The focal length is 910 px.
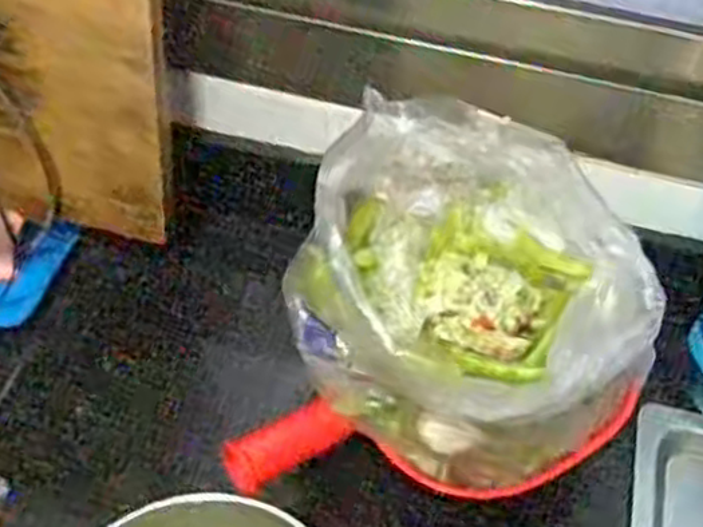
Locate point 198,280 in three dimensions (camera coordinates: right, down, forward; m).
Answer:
(-0.116, 0.013, 0.696)

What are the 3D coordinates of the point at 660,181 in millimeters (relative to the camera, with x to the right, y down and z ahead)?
(219, -58, 636)

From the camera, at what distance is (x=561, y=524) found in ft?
2.093

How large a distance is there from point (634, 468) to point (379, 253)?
26.2 centimetres

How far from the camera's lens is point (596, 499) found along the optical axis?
637 mm

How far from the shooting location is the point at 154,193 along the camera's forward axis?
0.638m

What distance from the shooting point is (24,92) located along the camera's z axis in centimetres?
60.5

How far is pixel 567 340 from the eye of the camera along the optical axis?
0.496 metres

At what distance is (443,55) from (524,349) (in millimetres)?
268

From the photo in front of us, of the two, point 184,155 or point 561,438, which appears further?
point 184,155

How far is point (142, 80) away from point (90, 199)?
0.354 feet

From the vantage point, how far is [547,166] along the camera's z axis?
567mm

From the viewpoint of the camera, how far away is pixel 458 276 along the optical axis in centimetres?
52.4

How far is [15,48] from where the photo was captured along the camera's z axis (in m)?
0.589

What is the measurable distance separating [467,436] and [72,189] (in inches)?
12.84

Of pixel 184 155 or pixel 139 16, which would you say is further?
pixel 184 155

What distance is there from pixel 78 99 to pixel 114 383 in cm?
21.0

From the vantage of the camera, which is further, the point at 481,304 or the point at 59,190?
the point at 59,190

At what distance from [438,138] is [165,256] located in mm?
234

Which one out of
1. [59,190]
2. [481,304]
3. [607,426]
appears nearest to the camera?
[481,304]

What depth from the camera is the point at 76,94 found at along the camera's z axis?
604 millimetres

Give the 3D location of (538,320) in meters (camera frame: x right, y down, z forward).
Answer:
(0.110, 0.034, 0.532)

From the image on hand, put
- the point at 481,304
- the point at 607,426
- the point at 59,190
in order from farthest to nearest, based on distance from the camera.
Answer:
the point at 59,190 > the point at 607,426 > the point at 481,304
